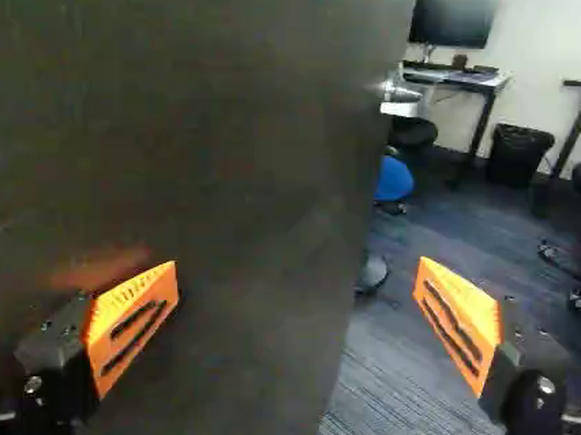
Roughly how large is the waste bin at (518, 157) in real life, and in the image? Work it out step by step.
Physical size ≈ 42.7 cm
Opposite edges: (513, 185), (525, 128)
Size in pixels = sqrt((525 - 513)^2 + (185 - 128)^2) = 58 px
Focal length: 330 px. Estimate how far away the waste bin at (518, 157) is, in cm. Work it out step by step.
Depth = focal length * physical size / size in pixels = 330 * 42.7 / 58 = 242.9 cm
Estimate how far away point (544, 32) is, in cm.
219.8
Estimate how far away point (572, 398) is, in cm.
10.4
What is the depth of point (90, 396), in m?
0.12
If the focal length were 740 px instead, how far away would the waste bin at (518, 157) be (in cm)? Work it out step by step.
Depth = focal length * physical size / size in pixels = 740 * 42.7 / 58 = 544.8 cm
